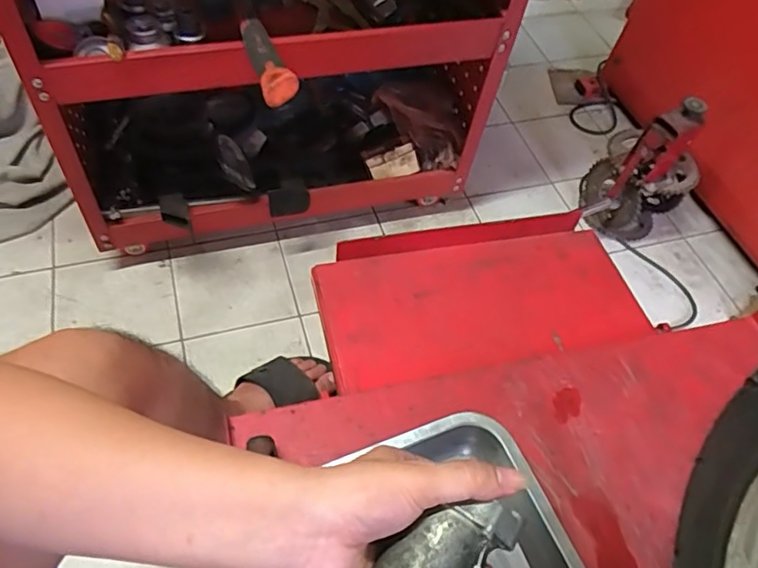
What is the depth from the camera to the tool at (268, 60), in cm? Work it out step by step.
Edges: (251, 18), (283, 106)
True size parallel to the image plane ≈ 11.5 cm
Apparent size = sqrt((283 - 251)^2 + (106 - 18)^2) = 94 px
Focal length ≈ 570 px
Depth = focal length * true size / apparent size = 570 * 11.5 / 94 = 69.7 cm
